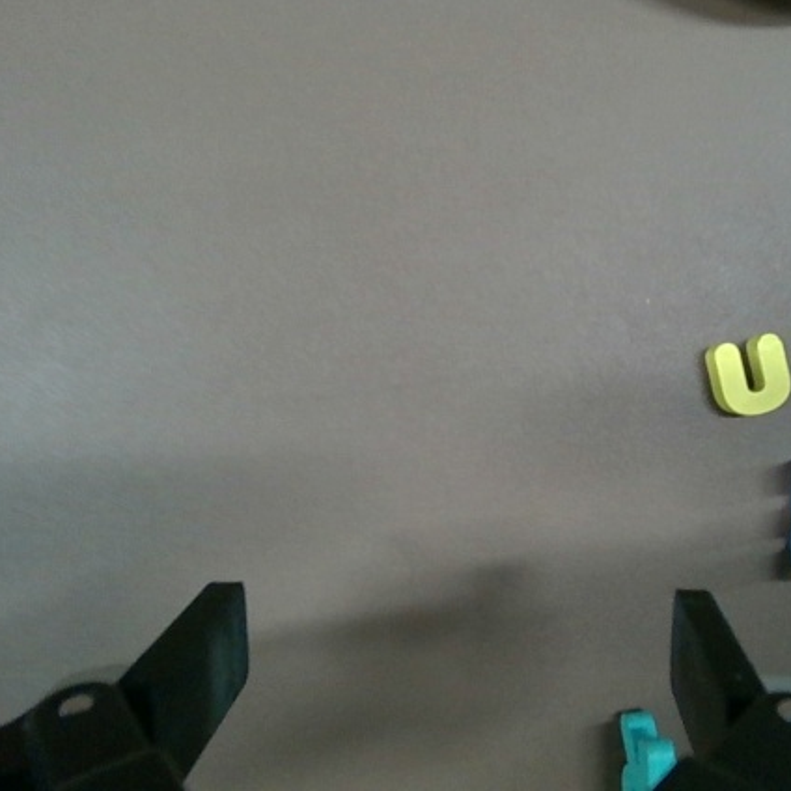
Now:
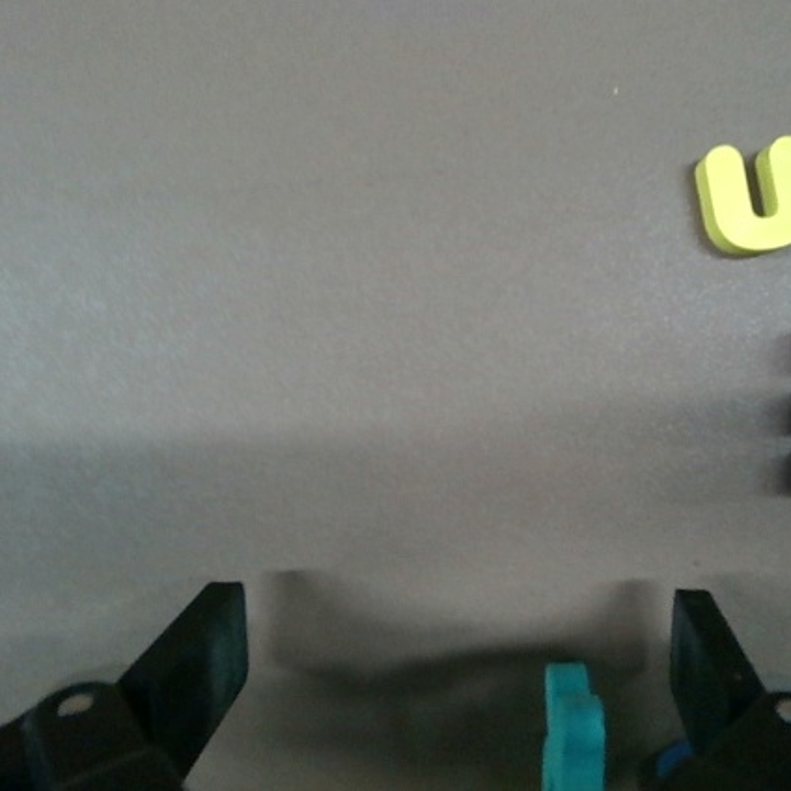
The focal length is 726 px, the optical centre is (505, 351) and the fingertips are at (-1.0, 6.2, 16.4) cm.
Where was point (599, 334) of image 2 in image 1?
[635, 470]
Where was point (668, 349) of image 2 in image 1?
[688, 480]
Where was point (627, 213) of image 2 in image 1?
[658, 389]
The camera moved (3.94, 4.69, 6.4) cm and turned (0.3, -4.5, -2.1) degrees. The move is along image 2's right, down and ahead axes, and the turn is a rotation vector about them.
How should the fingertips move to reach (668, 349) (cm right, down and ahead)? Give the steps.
Match in image 1: (688, 480)
Lens distortion: small
Without the rotation = (688, 480) rotated by (-0.3, 4.5, 2.1) degrees = (745, 495)
Disparity in y = 495 - 349 = 146 px
Pixels from centre = 495 - 351 = 144 px
Depth = (focal length · move down - pixels from centre · move ahead) / disparity = (726 · 4.69 - 144 · 6.4) / 146 = (3404.94 - 921.6) / 146 = 2483.34 / 146 = 17.0 cm
Right of the camera = (x - centre x) · depth / focal length = (668 - 505) · 17.0 / 726 = 3.8 cm
Down from the camera = (y - centre y) · depth / focal length = (349 - 351) · 17.0 / 726 = 0.0 cm
Offset = (right, down, depth) - fingertips = (3.8, 0.0, 17.0) - (-1.0, 6.2, 16.4) = (4.8, -6.2, 0.6) cm
Between the fingers? no
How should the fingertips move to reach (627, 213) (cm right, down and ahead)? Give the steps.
Match in image 1: (658, 389)
Lens distortion: small
Without the rotation = (658, 389) rotated by (-0.3, 4.5, 2.1) degrees = (717, 400)
Disparity in y = 400 - 213 = 187 px
Pixels from centre = 400 - 351 = 49 px
Depth = (focal length · move down - pixels from centre · move ahead) / disparity = (726 · 4.69 - 49 · 6.4) / 187 = (3404.94 - 313.6) / 187 = 3091.34 / 187 = 16.5 cm
Right of the camera = (x - centre x) · depth / focal length = (627 - 505) · 16.5 / 726 = 2.8 cm
Down from the camera = (y - centre y) · depth / focal length = (213 - 351) · 16.5 / 726 = -3.1 cm
Offset = (right, down, depth) - fingertips = (2.8, -3.1, 16.5) - (-1.0, 6.2, 16.4) = (3.8, -9.3, 0.1) cm
Between the fingers? no
